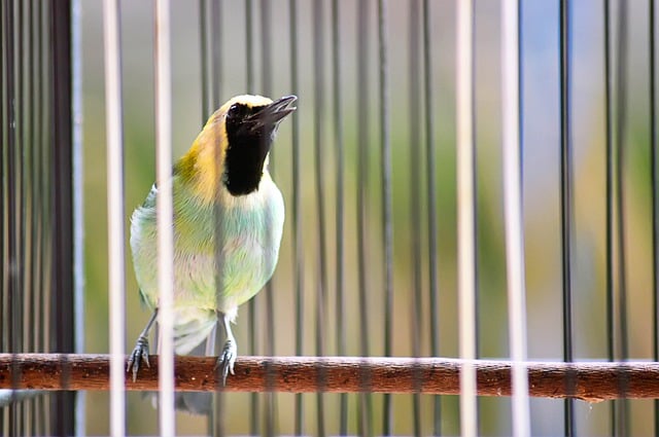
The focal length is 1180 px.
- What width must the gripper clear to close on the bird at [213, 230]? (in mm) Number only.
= 57
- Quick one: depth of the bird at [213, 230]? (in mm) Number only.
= 443
